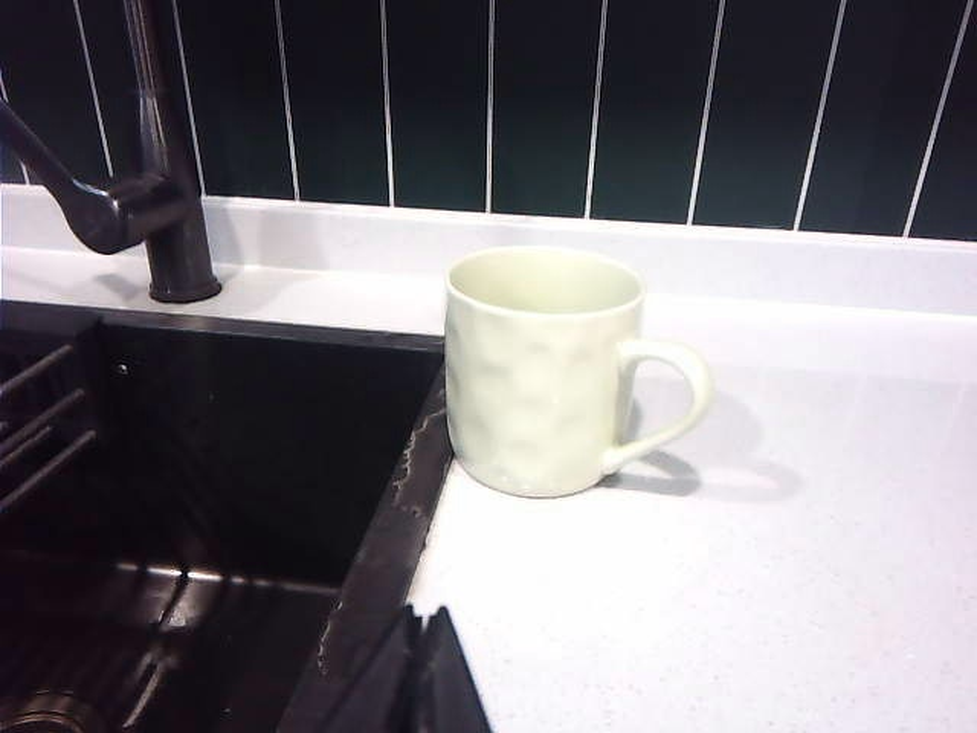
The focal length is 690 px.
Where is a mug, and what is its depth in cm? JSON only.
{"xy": [545, 374], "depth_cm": 27.7}
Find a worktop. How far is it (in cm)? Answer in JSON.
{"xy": [794, 567], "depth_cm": 27.8}
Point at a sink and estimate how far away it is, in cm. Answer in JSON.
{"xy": [231, 460], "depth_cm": 48.8}
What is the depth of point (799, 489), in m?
0.324
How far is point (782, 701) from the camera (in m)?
0.224
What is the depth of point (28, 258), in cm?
56.8
